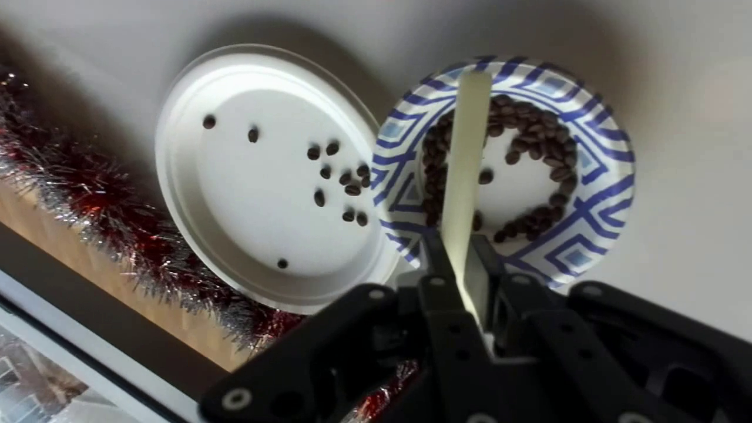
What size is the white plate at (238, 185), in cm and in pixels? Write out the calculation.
True size ~ 21.9 cm
Edge pixels: (250, 45), (294, 312)
Size in pixels = sqrt((294 - 250)**2 + (312 - 45)**2) = 271 px
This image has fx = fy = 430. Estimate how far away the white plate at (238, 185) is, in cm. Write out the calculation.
Distance from the camera = focal length * true size / size in pixels = 430 * 21.9 / 271 = 34.7 cm
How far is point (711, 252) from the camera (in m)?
0.260
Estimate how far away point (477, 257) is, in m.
0.152
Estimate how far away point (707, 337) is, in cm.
10.0
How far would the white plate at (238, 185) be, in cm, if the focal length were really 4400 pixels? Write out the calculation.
Distance from the camera = focal length * true size / size in pixels = 4400 * 21.9 / 271 = 355.6 cm
